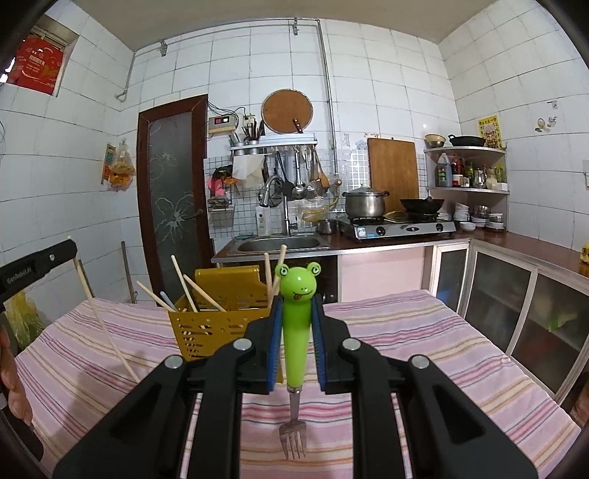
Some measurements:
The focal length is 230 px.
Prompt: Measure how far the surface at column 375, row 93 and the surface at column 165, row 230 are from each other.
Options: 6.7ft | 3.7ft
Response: 6.7ft

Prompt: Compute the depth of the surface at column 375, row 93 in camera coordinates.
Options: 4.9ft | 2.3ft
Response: 4.9ft

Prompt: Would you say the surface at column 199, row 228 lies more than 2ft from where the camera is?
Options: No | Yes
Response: Yes

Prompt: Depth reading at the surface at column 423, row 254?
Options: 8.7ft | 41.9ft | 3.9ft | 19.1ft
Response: 3.9ft

